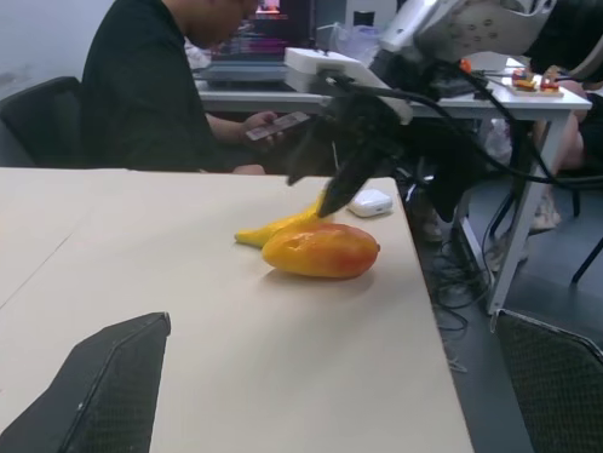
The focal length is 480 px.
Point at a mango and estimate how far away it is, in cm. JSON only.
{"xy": [319, 248], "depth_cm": 43.9}
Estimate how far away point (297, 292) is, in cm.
43.1
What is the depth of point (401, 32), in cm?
37.1
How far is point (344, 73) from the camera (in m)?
0.339
